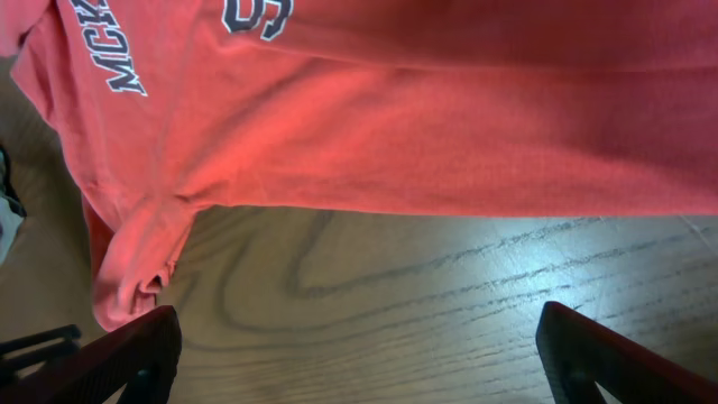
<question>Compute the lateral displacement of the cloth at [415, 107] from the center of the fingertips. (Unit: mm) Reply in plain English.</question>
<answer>Best guess: 27 mm to the right.</answer>
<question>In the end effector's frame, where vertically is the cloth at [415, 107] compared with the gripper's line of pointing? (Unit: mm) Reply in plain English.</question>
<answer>It's 40 mm up.</answer>
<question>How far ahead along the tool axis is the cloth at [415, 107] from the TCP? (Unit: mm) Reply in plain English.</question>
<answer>100 mm from the fingertips.</answer>
